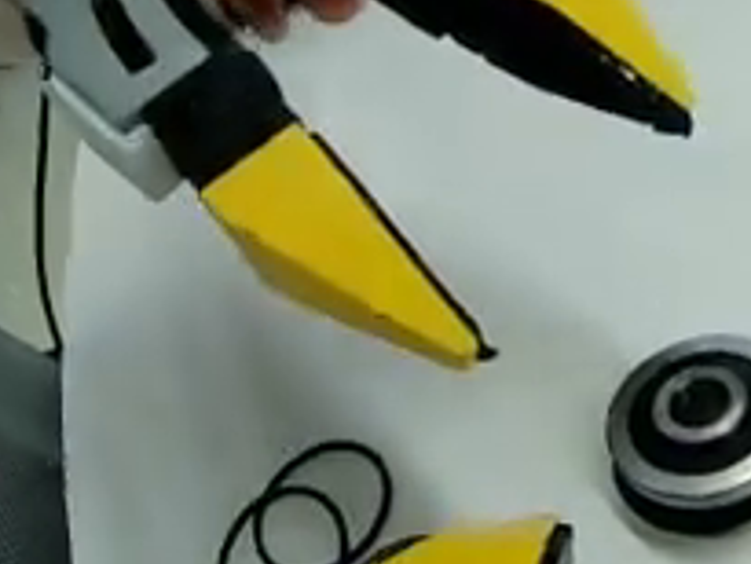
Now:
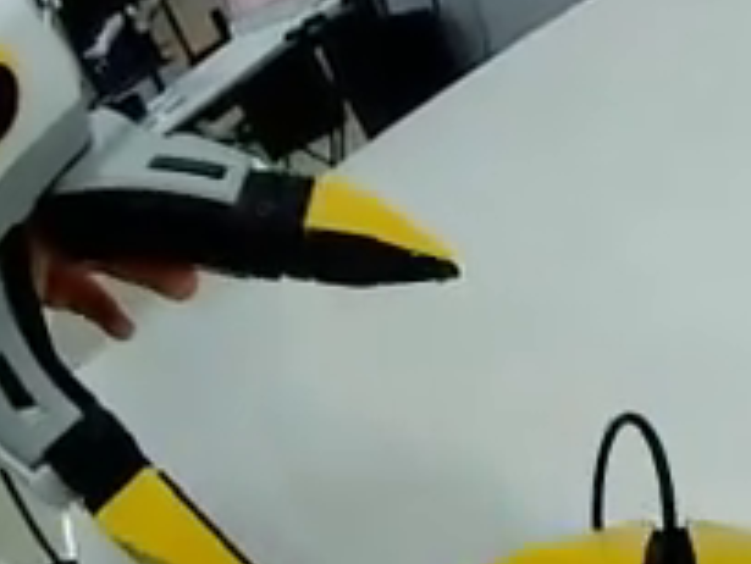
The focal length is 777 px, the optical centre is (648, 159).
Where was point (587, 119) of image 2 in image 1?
out of view
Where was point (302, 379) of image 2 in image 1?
[337, 141]
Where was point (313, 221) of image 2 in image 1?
moved
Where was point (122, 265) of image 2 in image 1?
moved
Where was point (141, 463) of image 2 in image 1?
moved
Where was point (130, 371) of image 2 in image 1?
hidden
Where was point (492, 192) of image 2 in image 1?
out of view
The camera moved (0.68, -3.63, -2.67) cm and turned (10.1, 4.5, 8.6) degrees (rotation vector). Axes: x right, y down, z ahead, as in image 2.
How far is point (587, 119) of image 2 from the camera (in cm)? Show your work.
Same point in image 1: out of view, so can't triangulate
Estimated depth ≈ 51.8 cm
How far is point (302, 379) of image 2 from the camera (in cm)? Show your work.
Same point in image 1: (337, 141)
Lens distortion: too large to triangulate
Estimated depth ≈ 35.7 cm
